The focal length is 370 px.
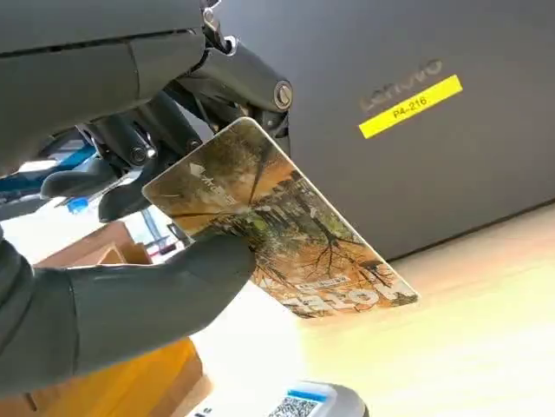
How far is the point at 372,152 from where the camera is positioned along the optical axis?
0.29 meters

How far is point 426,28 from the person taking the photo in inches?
10.00

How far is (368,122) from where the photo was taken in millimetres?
286

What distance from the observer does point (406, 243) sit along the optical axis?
31.6 cm

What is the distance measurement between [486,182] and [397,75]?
10.5cm

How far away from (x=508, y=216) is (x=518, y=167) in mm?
40

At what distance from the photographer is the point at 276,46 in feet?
0.92

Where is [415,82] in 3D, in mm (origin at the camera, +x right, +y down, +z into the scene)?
(98, -89, 268)

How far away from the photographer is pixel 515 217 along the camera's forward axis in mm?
293

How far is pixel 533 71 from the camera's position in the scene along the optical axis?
248mm

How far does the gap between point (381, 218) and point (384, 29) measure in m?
0.14

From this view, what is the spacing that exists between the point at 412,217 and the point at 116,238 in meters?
0.24

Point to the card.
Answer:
(279,221)

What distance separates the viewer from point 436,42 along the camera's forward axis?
0.26 metres

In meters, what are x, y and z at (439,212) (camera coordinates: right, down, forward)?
(0.129, 0.003, 0.299)
